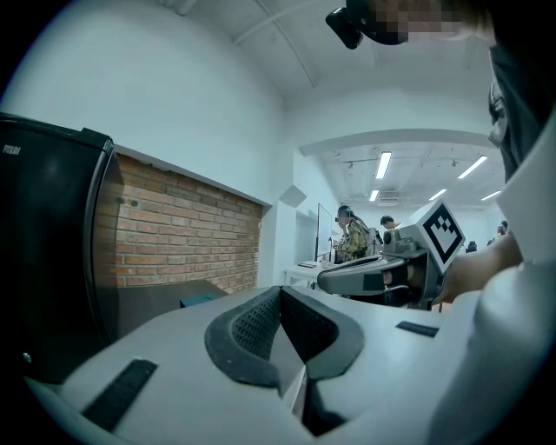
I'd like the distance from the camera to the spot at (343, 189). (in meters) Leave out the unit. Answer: 4.558
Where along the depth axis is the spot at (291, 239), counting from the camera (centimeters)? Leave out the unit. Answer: 149.9
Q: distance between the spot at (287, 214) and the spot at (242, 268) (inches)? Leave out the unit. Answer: 28.7
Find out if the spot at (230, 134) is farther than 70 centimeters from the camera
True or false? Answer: true
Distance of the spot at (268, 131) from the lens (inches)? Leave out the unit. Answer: 49.5
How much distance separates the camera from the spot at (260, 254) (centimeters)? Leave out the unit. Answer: 129.9
